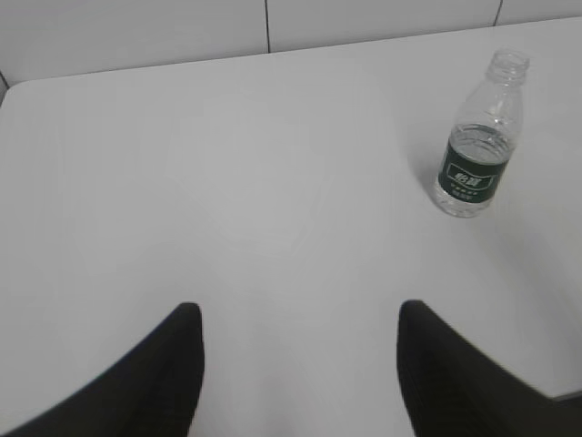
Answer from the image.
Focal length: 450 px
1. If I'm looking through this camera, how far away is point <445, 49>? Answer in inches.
28.3 in
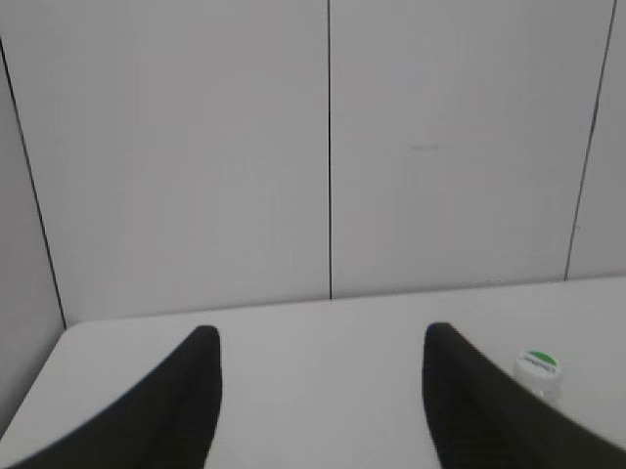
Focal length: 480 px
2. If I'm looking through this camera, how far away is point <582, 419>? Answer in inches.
3.0 in
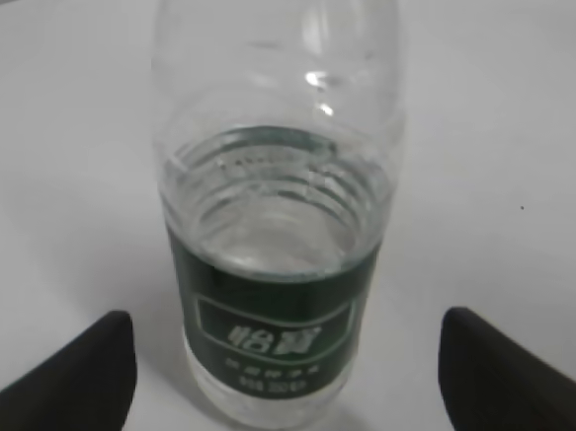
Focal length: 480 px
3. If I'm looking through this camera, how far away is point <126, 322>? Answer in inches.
4.5 in
